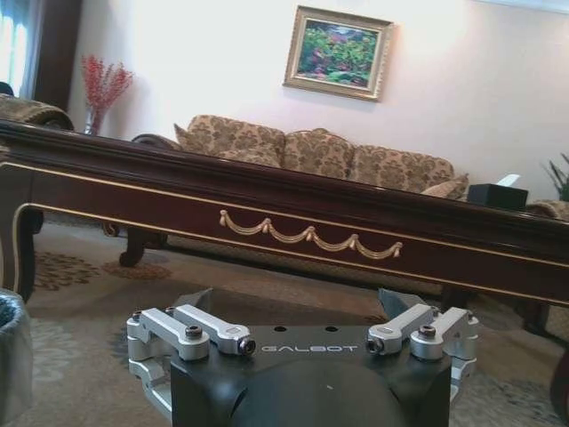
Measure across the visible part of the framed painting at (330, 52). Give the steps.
True size ~ 78.8 cm
Edge pixels: (290, 45), (385, 62)
Apparent size = sqrt((385 - 290)**2 + (62 - 45)**2) = 97 px
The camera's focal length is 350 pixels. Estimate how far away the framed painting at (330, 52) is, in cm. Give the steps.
Depth = focal length * true size / apparent size = 350 * 78.8 / 97 = 284.3 cm
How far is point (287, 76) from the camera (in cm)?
288.2
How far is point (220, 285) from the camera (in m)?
1.573
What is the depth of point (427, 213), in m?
0.834
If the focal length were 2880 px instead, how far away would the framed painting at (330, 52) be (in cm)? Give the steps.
Depth = focal length * true size / apparent size = 2880 * 78.8 / 97 = 2339.6 cm
